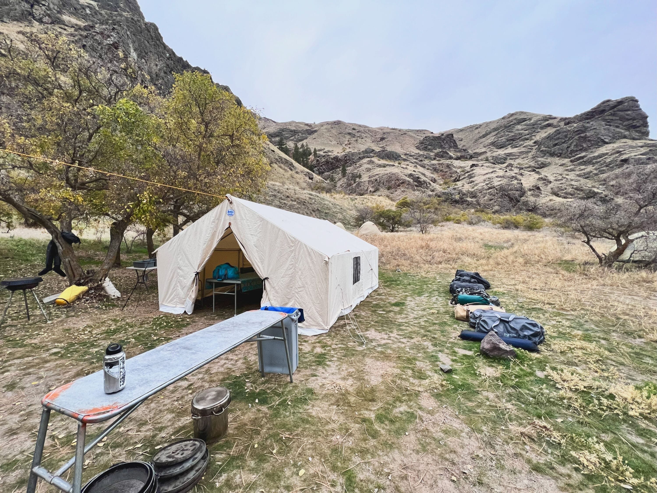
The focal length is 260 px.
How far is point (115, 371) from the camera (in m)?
1.750
